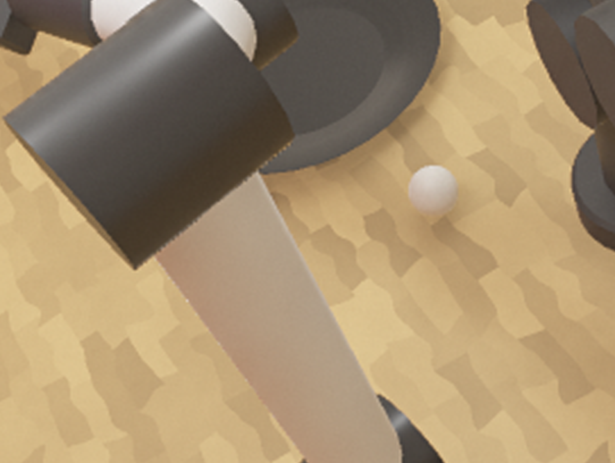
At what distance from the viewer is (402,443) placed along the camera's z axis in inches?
27.67

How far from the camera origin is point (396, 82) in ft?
3.510

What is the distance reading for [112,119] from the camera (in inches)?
16.08

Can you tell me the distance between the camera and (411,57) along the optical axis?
1.077 meters

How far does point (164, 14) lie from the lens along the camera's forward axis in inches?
16.68

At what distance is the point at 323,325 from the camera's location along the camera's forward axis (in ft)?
1.809

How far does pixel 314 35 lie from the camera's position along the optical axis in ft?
3.763

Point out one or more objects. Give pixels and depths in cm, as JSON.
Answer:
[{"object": "ball", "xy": [434, 191], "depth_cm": 95.5}]
